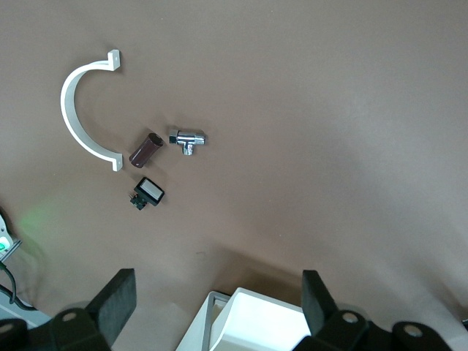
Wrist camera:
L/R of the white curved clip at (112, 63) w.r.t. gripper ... Left.
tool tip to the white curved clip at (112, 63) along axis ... 268 mm.
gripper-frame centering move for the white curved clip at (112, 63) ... Left by 172 mm; up by 208 mm.
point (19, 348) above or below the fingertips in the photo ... Below.
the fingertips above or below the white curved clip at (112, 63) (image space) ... Below.
